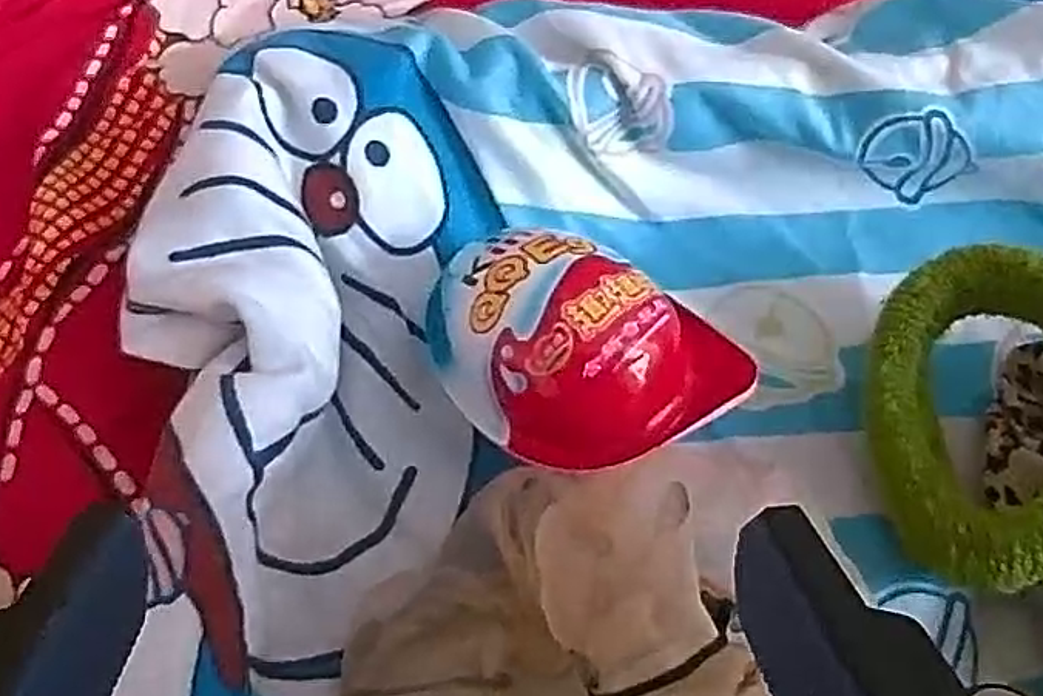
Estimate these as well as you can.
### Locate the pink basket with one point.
I can't answer that: there isn't a pink basket in the photo.

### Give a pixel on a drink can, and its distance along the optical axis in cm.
This image doesn't seem to have a drink can in it.

### Give a pixel on the red egg-shaped sweet pack, and its distance along the optical axis in cm.
(590,360), 18 centimeters

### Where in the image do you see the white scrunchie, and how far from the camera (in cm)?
No white scrunchie in view, so I can't say.

### Where in the image do you see a blue-striped Doraemon cloth, and how far from the camera (in cm)?
(1006,198), 23 centimeters

